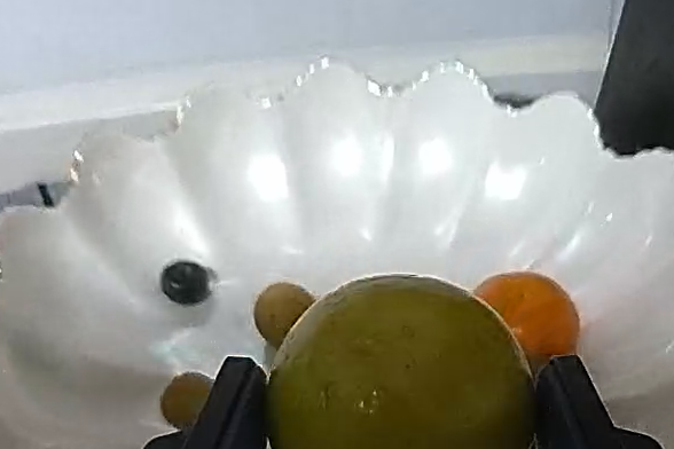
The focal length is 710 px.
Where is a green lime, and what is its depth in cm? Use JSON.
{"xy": [400, 406], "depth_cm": 10.3}
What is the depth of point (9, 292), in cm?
24.6
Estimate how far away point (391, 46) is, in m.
0.40
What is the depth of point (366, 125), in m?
0.35
